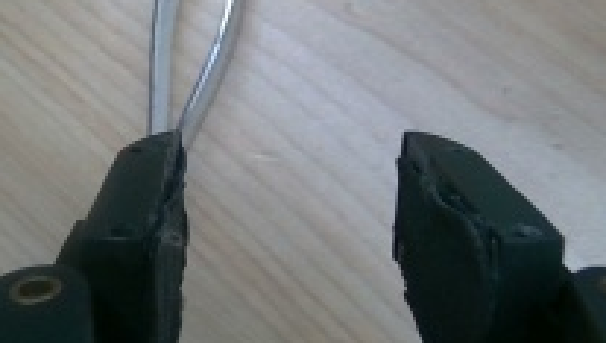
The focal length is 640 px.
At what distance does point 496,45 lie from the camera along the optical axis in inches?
6.88

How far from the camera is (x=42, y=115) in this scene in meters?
0.174

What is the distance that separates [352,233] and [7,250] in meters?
0.094

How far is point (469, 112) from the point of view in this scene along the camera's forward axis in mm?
172

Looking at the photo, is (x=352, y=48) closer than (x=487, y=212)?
No

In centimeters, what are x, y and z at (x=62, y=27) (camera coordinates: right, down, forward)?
(-7.0, -4.2, 17.8)

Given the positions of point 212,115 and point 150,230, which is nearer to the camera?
point 150,230

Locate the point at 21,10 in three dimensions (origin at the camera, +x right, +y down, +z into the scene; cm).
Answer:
(-8.3, -4.7, 17.9)

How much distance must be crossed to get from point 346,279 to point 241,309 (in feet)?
0.093

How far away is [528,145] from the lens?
17.1 cm

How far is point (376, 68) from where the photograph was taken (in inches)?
6.86

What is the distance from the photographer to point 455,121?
172mm

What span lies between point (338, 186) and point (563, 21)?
75 mm

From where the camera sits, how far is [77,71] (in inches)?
6.92

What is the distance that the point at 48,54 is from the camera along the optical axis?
177 millimetres

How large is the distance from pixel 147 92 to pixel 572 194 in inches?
4.53

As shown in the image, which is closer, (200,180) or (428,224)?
(428,224)

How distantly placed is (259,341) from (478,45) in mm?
97

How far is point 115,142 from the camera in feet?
0.567

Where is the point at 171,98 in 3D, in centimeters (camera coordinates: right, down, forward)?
(-3.7, -2.0, 17.5)

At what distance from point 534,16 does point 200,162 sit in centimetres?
9.8
